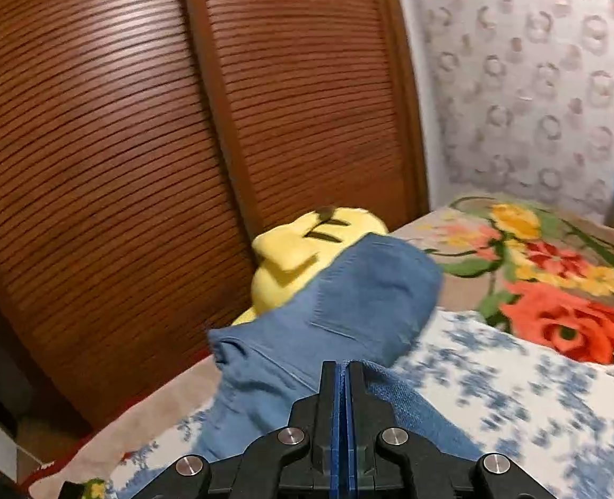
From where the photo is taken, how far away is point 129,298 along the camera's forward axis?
0.70m

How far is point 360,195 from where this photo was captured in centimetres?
108.1

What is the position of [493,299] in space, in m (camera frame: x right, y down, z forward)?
(0.454, 0.112, 0.725)

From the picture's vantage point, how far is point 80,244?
60.5cm

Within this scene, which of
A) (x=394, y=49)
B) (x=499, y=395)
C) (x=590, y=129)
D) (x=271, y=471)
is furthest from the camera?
(x=590, y=129)

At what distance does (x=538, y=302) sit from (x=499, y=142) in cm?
136.3

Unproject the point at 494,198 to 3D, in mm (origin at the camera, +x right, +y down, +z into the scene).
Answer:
(745, -225, 1191)

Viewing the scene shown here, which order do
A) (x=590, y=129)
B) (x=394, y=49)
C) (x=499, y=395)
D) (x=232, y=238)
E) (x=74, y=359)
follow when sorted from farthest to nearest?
(x=590, y=129), (x=394, y=49), (x=232, y=238), (x=74, y=359), (x=499, y=395)

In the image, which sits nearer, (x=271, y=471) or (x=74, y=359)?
(x=271, y=471)

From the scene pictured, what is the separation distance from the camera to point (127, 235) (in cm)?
67.5

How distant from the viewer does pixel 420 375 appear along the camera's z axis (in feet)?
1.05

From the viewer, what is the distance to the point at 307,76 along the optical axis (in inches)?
33.50

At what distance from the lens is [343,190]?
1031 mm

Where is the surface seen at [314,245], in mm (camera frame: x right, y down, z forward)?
(16, -9, 726)

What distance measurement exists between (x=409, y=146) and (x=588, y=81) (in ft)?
3.68

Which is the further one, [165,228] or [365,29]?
[365,29]

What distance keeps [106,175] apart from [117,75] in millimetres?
225

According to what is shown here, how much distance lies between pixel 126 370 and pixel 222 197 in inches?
19.42

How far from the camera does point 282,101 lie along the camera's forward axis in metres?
0.82

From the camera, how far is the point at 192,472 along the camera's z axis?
6.4 centimetres

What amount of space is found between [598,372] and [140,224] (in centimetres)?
84.3

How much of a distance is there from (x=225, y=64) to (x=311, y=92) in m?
0.27

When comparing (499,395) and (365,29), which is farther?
(365,29)
